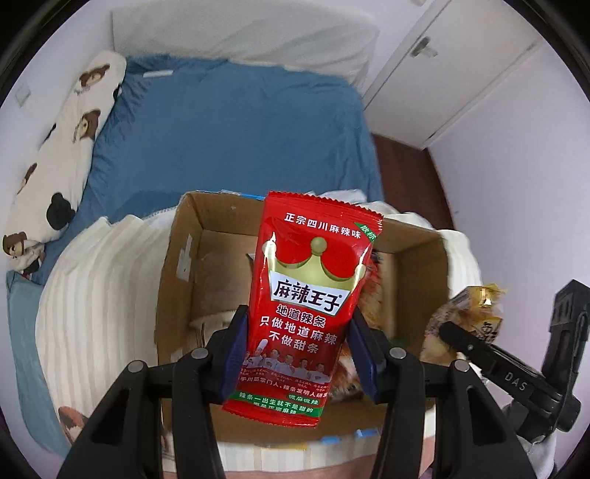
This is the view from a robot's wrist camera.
1. Give your best guess for how wide the red spicy-strip snack packet at (314, 247) is. Answer in meters. Round it.
About 0.05 metres
